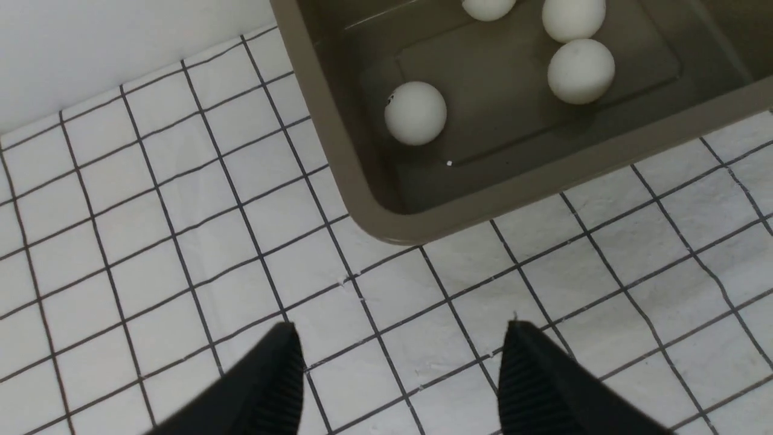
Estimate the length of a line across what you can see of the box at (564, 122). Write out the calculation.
True span ~ 20.4 cm
Edges: (314, 122), (733, 122)
Apparent span = 733 - 314 = 419 px
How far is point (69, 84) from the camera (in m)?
0.386
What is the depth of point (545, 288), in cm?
33.2
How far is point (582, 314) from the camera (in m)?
0.326
